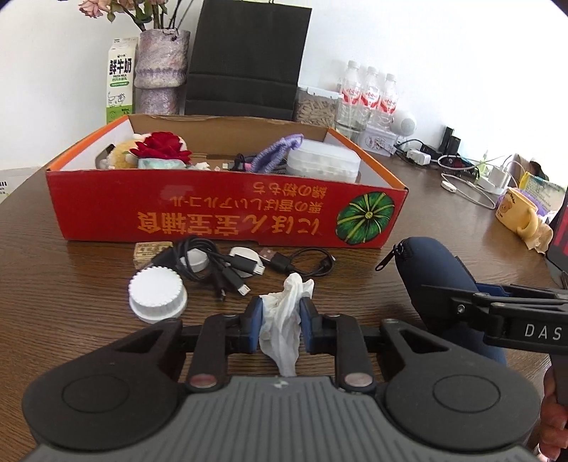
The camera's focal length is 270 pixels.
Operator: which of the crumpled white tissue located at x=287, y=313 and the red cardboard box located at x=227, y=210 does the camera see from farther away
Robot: The red cardboard box is the farther one.
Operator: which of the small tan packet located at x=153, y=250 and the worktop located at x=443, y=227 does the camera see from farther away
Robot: The worktop is the farther one.
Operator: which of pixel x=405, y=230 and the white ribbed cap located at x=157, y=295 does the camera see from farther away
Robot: Pixel x=405, y=230 is the farther one.
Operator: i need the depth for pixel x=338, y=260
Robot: Approximately 23.8 centimetres.
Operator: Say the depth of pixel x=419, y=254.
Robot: I'd say 16.5 centimetres.
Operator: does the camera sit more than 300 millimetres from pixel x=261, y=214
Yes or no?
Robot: No
